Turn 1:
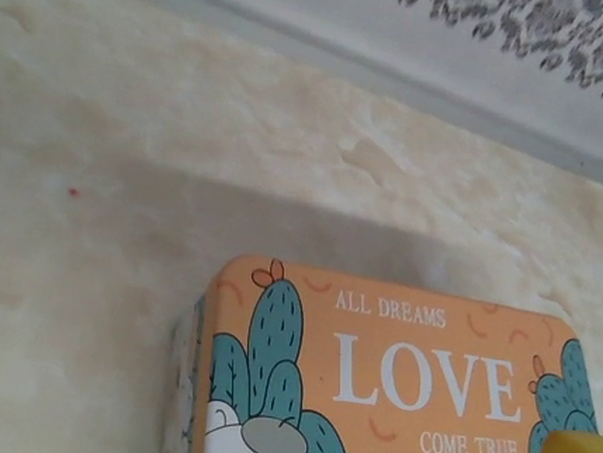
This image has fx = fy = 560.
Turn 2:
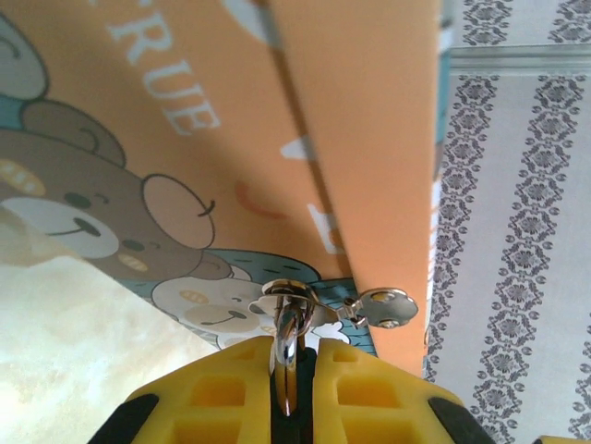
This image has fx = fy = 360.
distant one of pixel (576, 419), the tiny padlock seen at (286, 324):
pixel (576, 419)
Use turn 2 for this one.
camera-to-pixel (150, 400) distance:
6.2 cm
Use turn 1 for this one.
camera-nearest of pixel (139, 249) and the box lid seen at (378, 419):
the box lid seen at (378, 419)
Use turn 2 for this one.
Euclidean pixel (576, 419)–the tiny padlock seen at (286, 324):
70.9 cm
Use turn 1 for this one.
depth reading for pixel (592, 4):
36.9 cm
